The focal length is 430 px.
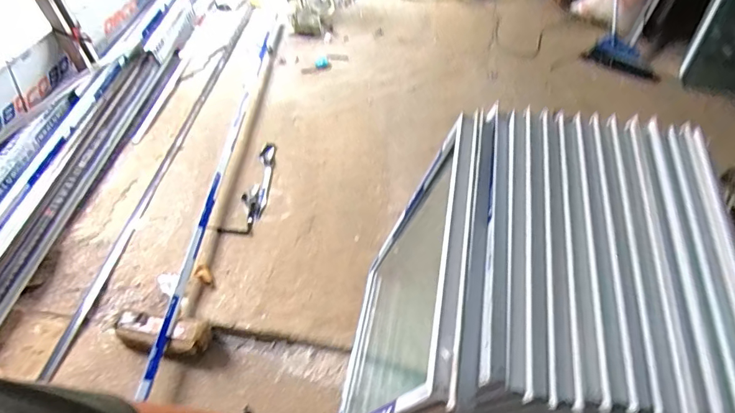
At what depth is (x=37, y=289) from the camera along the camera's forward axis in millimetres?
1531

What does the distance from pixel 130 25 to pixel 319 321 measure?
6.122ft

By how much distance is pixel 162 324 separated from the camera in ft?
4.580

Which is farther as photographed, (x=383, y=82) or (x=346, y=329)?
(x=383, y=82)

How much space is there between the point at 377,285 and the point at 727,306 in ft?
3.147

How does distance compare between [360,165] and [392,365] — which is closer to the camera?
[392,365]

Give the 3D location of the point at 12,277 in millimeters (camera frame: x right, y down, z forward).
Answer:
(-1203, 241, 1465)

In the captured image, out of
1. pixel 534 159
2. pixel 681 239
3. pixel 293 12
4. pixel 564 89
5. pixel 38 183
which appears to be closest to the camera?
pixel 681 239

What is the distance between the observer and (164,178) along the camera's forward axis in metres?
1.839

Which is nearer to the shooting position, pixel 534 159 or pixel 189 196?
pixel 534 159

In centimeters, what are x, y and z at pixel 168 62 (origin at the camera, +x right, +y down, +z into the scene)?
(-100.6, -72.9, 218.7)

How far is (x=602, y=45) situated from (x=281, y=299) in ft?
7.014

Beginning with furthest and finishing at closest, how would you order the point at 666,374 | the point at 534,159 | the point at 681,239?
the point at 534,159, the point at 681,239, the point at 666,374

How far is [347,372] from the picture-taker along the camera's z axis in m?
1.359

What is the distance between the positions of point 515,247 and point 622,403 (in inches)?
10.71

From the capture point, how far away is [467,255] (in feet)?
2.423

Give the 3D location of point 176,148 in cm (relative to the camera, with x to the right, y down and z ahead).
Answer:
(-84.3, -25.4, 191.0)

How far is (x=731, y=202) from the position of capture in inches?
67.04

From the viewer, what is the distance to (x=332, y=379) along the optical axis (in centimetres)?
136.7

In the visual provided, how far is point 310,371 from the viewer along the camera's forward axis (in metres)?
1.392

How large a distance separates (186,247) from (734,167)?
90.95 inches

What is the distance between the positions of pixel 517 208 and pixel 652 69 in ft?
6.499

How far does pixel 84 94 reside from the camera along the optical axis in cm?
195.5
